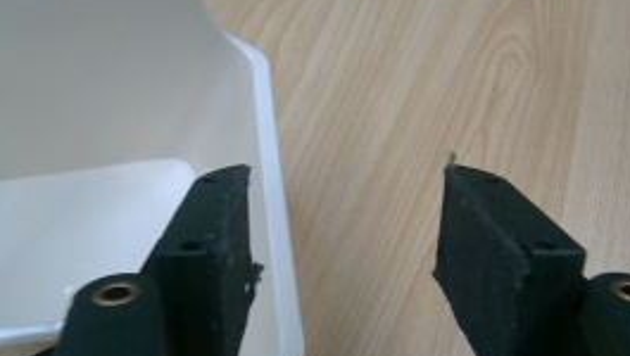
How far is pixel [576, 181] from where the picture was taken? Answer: 21.6 cm
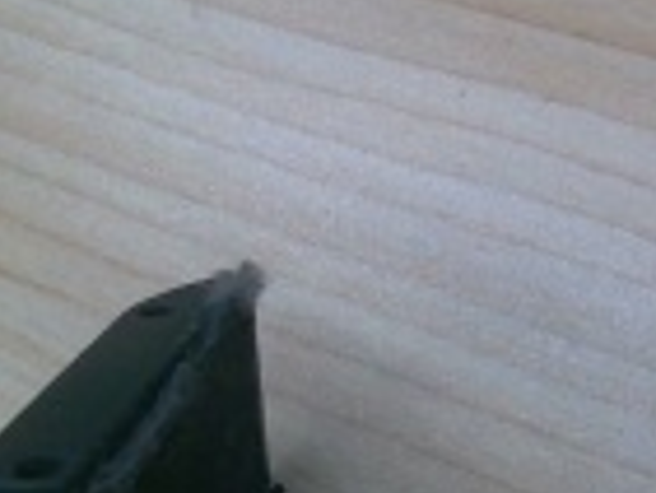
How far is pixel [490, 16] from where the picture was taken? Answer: 15.3 cm
